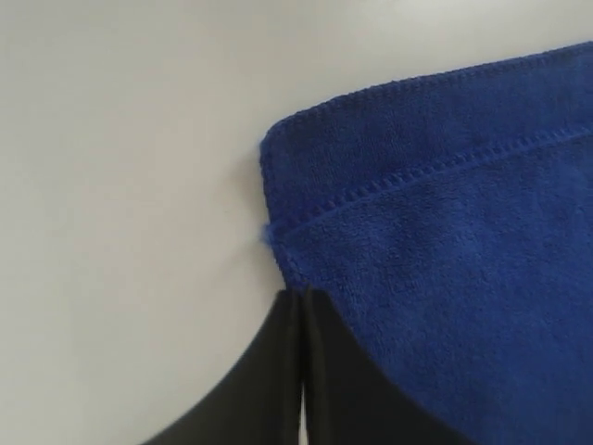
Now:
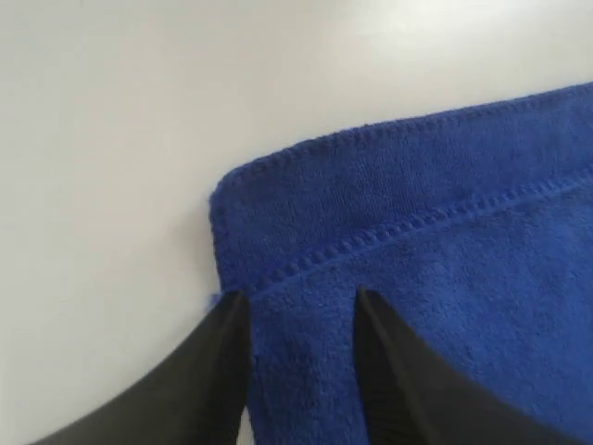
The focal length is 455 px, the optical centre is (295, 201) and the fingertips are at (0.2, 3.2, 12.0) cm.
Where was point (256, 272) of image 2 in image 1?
[299, 208]
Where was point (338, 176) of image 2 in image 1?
[368, 127]
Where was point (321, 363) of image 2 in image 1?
[356, 281]
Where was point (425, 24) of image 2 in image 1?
out of view
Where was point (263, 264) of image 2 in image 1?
[304, 202]
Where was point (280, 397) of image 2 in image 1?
[322, 306]
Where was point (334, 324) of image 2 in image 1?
[366, 249]
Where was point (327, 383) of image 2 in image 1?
[360, 296]
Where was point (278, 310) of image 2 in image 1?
[318, 239]
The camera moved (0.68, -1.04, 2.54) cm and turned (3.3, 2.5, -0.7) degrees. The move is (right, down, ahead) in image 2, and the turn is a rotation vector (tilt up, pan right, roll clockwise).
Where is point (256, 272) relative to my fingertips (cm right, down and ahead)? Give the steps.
Same point in image 1: (299, 208)
Lens distortion: small
With the camera's turn undone = (299, 208) rotated by (-3.3, -2.5, 0.7) degrees = (279, 234)
Shift in y = 234 - 272 = -38 px
Pixels from centre = 234 - 201 = 33 px
Depth = (focal length * move down - pixels from centre * move ahead) / shift = (455 * (-1.04) - 33 * 2.54) / (-38) = (-473.2 - 83.82) / (-38) = -557.02 / (-38) = 14.7 cm
Right of the camera = (x - centre x) * depth / focal length = (256 - 295) * 14.7 / 455 = -1.3 cm
Down from the camera = (y - centre y) * depth / focal length = (272 - 201) * 14.7 / 455 = 2.3 cm
Offset = (right, down, depth) - fingertips = (-1.3, 2.3, 14.7) - (0.2, 3.2, 12.0) = (-1.5, -0.9, 2.7) cm
Would the fingertips close on that exact spot? no
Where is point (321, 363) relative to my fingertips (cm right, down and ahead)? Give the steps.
Same point in image 1: (356, 281)
Lens distortion: small
With the camera's turn undone = (356, 281) rotated by (-3.3, -2.5, 0.7) degrees = (335, 308)
Shift in y = 308 - 363 = -55 px
Pixels from centre = 308 - 201 = 107 px
Depth = (focal length * move down - pixels from centre * move ahead) / shift = (455 * (-1.04) - 107 * 2.54) / (-55) = (-473.2 - 271.78) / (-55) = -744.98 / (-55) = 13.5 cm
Right of the camera = (x - centre x) * depth / focal length = (321 - 295) * 13.5 / 455 = 0.8 cm
Down from the camera = (y - centre y) * depth / focal length = (363 - 201) * 13.5 / 455 = 4.8 cm
Offset = (right, down, depth) - fingertips = (0.8, 4.8, 13.5) - (0.2, 3.2, 12.0) = (0.6, 1.6, 1.5) cm
Would the fingertips close on that exact spot? no
